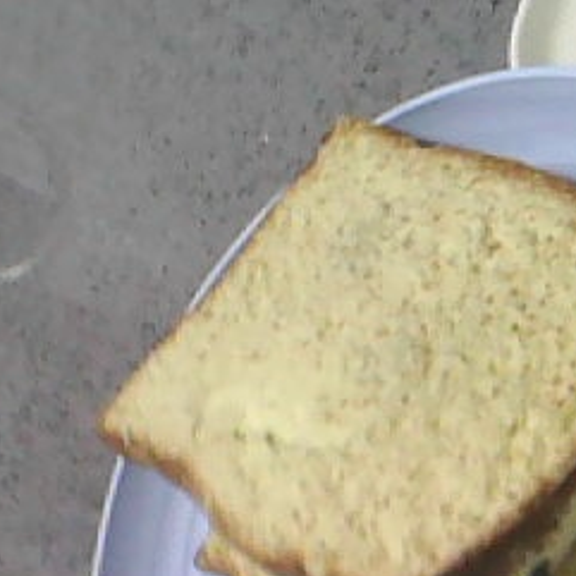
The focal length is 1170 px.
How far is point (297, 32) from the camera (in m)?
0.440
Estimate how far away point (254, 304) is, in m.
0.302
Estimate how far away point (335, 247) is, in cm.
29.1
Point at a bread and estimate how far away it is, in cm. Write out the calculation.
Position in the image: (426, 371)
Edges: (266, 564), (572, 187)
Size in the image = √((572 − 266)² + (564 − 187)²) = 486 px
Actual size ≈ 10.4 cm
Depth = focal length × actual size ÷ size in the image = 1170 × 10.4 ÷ 486 = 25.0 cm
